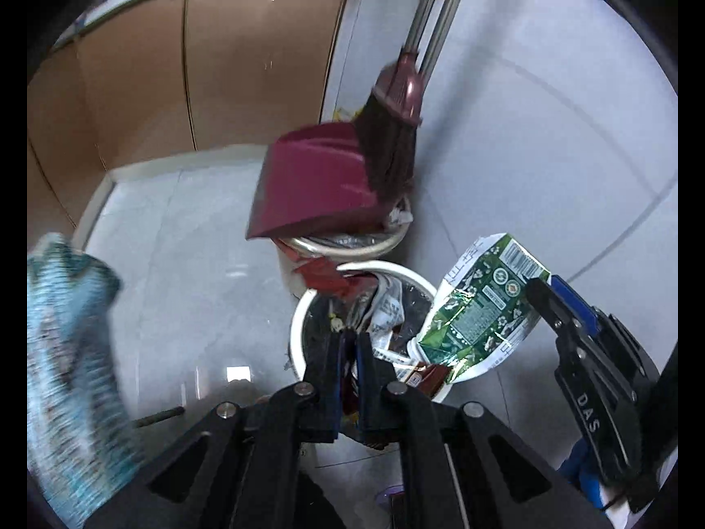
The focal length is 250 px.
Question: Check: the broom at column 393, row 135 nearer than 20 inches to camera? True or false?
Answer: True

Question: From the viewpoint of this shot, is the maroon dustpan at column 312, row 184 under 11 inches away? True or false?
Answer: False

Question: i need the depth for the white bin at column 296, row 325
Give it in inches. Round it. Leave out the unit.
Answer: 12

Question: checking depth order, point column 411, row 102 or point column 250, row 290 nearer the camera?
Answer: point column 411, row 102

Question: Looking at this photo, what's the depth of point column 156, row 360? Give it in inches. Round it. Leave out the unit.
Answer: 18

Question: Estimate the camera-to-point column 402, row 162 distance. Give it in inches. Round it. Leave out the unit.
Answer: 10

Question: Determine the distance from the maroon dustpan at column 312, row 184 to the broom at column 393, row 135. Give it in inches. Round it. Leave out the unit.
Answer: 7

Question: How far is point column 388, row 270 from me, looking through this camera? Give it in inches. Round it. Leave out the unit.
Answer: 15

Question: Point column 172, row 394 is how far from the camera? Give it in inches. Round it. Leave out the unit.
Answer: 17

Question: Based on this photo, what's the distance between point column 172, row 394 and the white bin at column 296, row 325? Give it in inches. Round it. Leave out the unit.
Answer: 17

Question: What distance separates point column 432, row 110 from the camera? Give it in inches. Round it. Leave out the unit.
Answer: 15

